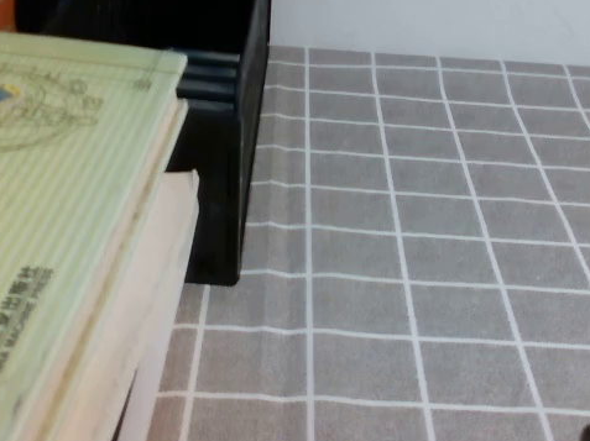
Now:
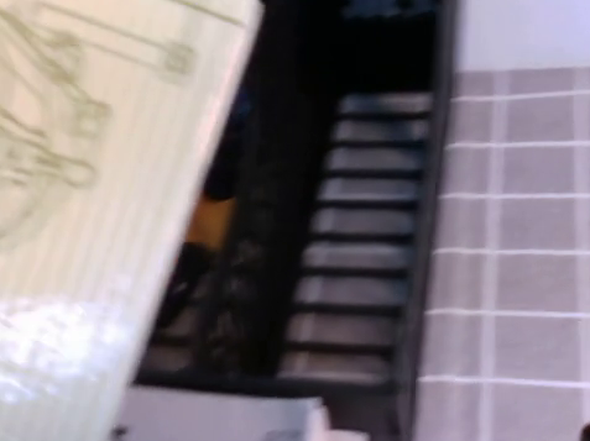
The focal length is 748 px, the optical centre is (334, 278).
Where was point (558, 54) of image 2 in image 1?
[353, 40]
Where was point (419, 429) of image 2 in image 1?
[246, 256]
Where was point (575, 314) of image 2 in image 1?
[383, 191]
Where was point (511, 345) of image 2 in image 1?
[328, 206]
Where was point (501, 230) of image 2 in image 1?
[314, 139]
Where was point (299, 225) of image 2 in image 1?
hidden
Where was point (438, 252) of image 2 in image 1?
[258, 147]
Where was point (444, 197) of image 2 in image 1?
[262, 115]
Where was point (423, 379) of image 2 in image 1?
[248, 224]
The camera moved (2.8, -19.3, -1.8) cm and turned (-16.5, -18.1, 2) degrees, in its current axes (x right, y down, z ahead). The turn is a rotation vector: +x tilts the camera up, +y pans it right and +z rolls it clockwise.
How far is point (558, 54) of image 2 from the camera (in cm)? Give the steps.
Same point in image 1: (353, 40)
Lens distortion: small
Without the rotation = (353, 40) rotated by (16.5, 18.1, -2) degrees = (610, -263)
Parallax in y = -263 − 54 = -317 px
Pixels from centre = -263 − 278 = -541 px
Depth = (focal length × move down − pixels from centre × move ahead) ÷ parallax = (748 × (-19.3) − (-541) × (-1.8)) ÷ (-317) = (-14436.4 − 973.8) ÷ (-317) = -15410.2 ÷ (-317) = 48.6 cm
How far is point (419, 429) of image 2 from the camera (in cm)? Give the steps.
Same point in image 1: (246, 256)
Lens distortion: small
Without the rotation = (246, 256) rotated by (16.5, 18.1, -2) degrees = (483, 28)
Parallax in y = 28 − 429 = -401 px
Pixels from centre = 28 − 278 = -250 px
Depth = (focal length × move down − pixels from centre × move ahead) ÷ parallax = (748 × (-19.3) − (-250) × (-1.8)) ÷ (-401) = (-14436.4 − 450) ÷ (-401) = -14886.4 ÷ (-401) = 37.1 cm
